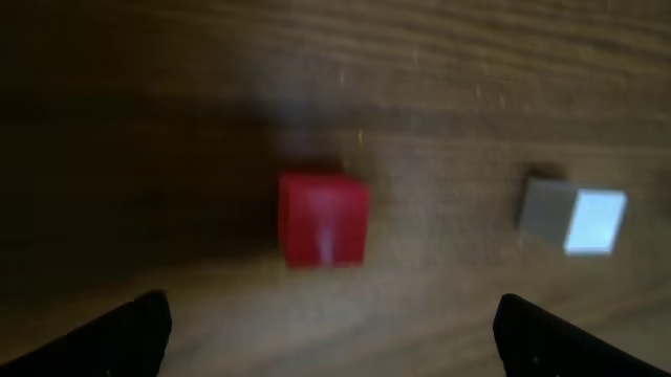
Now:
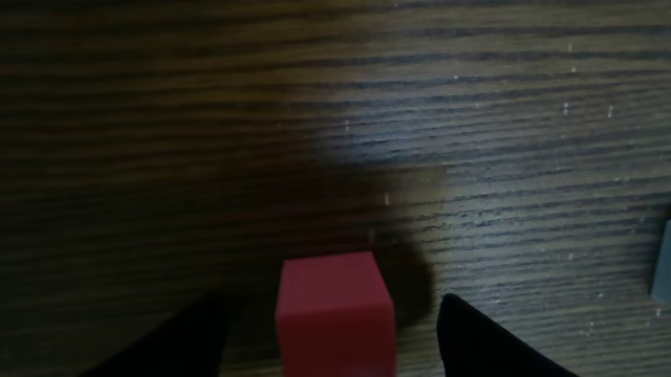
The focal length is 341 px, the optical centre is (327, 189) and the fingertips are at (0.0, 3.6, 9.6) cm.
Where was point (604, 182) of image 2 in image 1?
[496, 146]
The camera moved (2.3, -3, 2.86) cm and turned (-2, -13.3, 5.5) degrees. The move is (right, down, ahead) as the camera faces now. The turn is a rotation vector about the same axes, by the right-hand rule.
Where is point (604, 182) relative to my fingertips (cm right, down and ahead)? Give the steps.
In image 1: (496, 146)
Lens distortion: small
Without the rotation = (496, 146) rotated by (2, 13.3, -5.5) degrees = (604, 103)
Shift in y = 103 - 182 = -79 px
Pixels from centre = 103 - 189 = -86 px
Depth = (focal length * move down - pixels from centre * move ahead) / shift = (341 * (-3) - (-86) * 2.86) / (-79) = (-1023 - (-245.96)) / (-79) = -777.04 / (-79) = 9.8 cm
Right of the camera = (x - centre x) * depth / focal length = (604 - 327) * 9.8 / 341 = 8.0 cm
Down from the camera = (y - centre y) * depth / focal length = (182 - 189) * 9.8 / 341 = -0.2 cm
From the fingertips = (right, down, depth) - fingertips = (8.0, -0.2, 9.8) - (0.0, 3.6, 9.6) = (8.0, -3.8, 0.2) cm
Between the fingers? no
